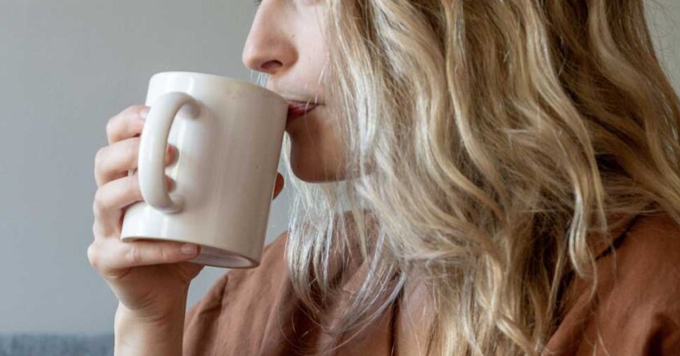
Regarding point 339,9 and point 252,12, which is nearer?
point 339,9

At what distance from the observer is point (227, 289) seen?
1.09 metres

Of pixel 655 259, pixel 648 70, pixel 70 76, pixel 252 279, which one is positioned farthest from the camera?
pixel 70 76

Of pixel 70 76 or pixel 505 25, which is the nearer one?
pixel 505 25

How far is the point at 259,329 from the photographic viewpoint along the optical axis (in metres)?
1.02

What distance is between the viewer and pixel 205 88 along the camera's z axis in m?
0.74

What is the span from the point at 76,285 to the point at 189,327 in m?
0.54

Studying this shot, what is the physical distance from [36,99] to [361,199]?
81cm

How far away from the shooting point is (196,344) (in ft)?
3.45

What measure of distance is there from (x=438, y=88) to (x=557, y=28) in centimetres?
12

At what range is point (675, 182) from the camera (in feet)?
2.60

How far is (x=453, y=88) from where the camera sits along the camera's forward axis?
78 cm

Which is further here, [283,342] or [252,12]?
[252,12]

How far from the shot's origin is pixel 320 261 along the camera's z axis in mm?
1045

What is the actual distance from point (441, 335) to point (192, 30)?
33.3 inches

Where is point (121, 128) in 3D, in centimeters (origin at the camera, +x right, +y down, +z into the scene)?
(-18, -4, 80)

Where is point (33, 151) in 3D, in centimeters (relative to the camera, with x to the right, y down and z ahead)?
(-47, -4, 151)

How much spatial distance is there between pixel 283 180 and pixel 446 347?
0.71ft

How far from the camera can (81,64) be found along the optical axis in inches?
59.8

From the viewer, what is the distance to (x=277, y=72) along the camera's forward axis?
2.77ft

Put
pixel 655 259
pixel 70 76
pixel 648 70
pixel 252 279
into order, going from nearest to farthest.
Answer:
pixel 655 259
pixel 648 70
pixel 252 279
pixel 70 76

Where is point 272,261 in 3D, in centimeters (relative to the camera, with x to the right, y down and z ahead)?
(-7, 9, 109)

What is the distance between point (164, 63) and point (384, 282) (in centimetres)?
72
